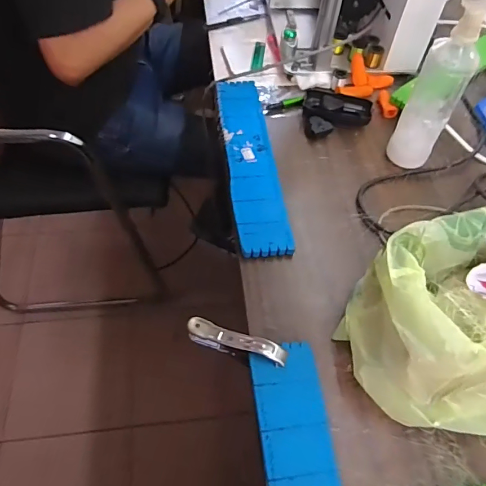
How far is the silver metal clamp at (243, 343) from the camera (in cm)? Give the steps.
Edges: (187, 326), (286, 359)
Actual span ≈ 11.7 cm
Span in pixels = √((286 − 187)² + (359 − 326)²) = 104 px
Focal length ≈ 440 px
Distance from the camera = focal length × actual span / span in pixels = 440 × 11.7 / 104 = 49.5 cm
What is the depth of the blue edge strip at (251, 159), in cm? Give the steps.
Edges: (233, 82), (268, 257)
Actual span ≈ 26.6 cm
Span in pixels = √((268 − 233)² + (257 − 82)²) = 178 px
Distance from the camera = focal length × actual span / span in pixels = 440 × 26.6 / 178 = 65.8 cm
